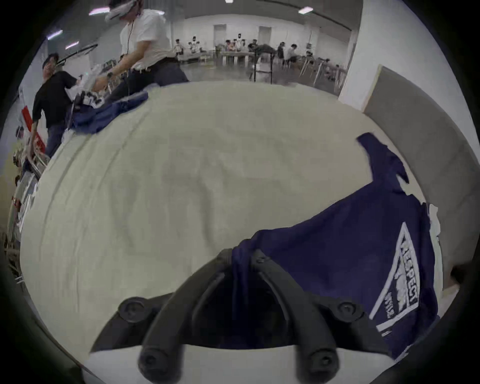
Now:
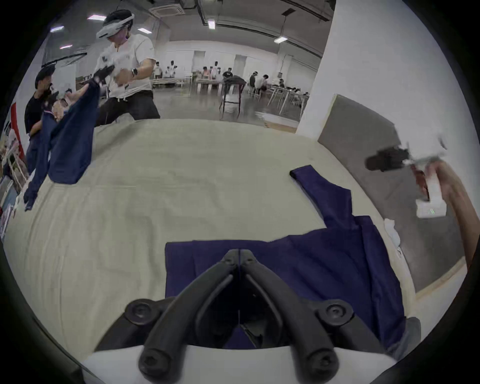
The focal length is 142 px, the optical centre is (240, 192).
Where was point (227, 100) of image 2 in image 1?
[258, 70]
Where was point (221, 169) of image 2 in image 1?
[281, 127]
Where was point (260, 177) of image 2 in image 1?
[324, 139]
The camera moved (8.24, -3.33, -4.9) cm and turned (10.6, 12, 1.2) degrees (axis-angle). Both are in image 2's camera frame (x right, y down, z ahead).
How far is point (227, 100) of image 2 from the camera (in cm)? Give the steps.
Match in image 1: (258, 70)
Lens distortion: too large to triangulate
Estimated depth ~ 237.9 cm
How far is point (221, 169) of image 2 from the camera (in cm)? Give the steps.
Match in image 1: (281, 127)
Lens distortion: too large to triangulate
Estimated depth ~ 40.9 cm
